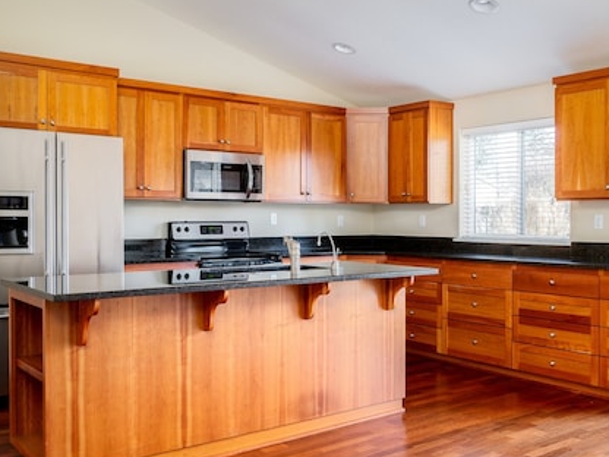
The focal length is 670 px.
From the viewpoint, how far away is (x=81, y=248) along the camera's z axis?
4592mm

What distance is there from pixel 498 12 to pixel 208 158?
2523 millimetres

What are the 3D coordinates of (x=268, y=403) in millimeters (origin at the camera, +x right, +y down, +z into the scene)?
(-182, 904, 3515)

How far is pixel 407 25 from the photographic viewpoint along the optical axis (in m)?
4.82

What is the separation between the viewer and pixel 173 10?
18.5 ft

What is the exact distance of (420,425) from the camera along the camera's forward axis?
3771 millimetres

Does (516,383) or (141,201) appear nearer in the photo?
(516,383)

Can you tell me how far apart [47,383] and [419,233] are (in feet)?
13.7

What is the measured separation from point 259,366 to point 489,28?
2.78 metres

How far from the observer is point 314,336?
12.1 feet

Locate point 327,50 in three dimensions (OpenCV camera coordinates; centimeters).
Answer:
(19, -148, 560)

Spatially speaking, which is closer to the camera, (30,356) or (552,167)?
(30,356)

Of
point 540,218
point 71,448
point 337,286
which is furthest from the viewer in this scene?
point 540,218

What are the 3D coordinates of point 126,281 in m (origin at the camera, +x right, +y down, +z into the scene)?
(-0.80, 0.24, 3.12)

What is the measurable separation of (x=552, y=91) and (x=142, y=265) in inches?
135

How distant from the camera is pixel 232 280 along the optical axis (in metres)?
3.13

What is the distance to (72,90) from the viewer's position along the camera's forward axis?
4.70 metres

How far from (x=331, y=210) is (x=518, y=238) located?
194 cm

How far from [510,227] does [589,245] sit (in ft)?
2.75

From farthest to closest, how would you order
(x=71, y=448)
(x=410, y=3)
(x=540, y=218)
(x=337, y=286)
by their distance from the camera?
(x=540, y=218) → (x=410, y=3) → (x=337, y=286) → (x=71, y=448)

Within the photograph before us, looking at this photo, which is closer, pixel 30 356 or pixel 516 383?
pixel 30 356

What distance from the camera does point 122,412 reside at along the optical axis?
3097mm

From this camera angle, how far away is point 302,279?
3.31 m
